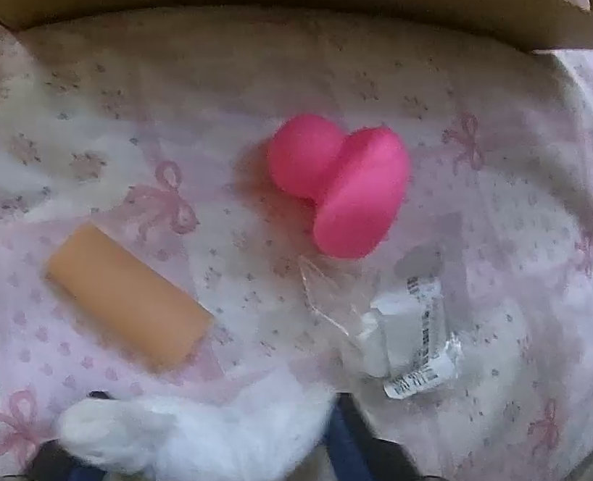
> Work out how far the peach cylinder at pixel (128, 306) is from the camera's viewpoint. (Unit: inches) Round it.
Maybe 5 in.
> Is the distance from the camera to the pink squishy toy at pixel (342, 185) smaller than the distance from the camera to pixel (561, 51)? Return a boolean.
True
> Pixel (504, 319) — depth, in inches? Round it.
That's 6 in.
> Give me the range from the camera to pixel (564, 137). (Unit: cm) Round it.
That's 19 cm.
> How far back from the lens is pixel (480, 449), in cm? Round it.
About 14 cm from the camera.
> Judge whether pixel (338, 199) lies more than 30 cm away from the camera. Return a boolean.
False
